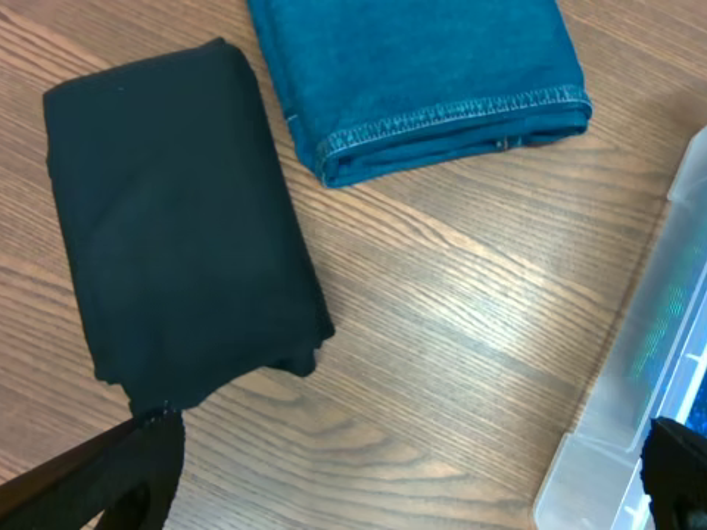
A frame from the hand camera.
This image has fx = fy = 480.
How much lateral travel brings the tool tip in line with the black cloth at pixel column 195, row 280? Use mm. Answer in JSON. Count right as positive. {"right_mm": -139}
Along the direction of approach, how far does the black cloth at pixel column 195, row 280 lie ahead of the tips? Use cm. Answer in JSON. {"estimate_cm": 20.0}
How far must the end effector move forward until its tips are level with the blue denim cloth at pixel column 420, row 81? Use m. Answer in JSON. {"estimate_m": 0.272}
